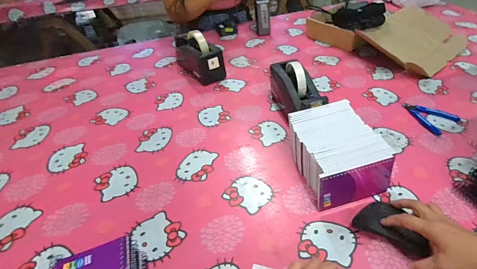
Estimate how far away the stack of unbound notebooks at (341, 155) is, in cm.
52.4
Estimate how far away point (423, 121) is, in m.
0.650
